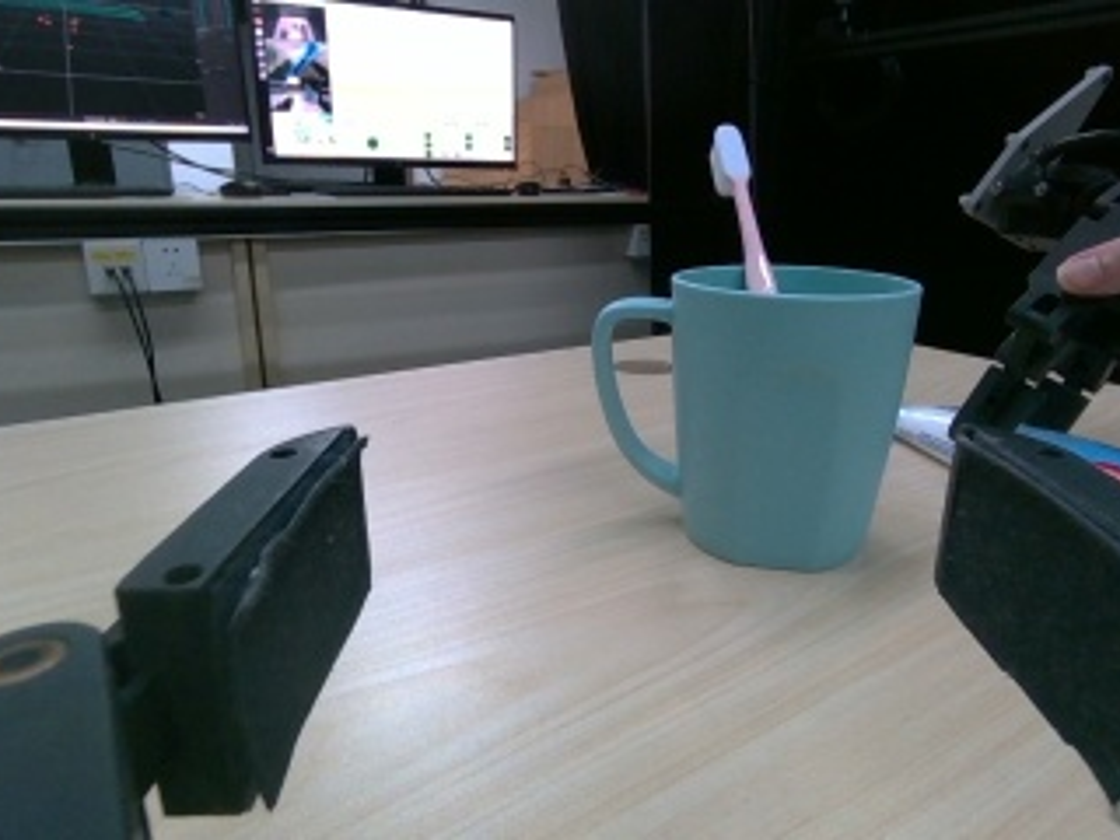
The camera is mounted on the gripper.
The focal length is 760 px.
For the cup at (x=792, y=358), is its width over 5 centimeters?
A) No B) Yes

B

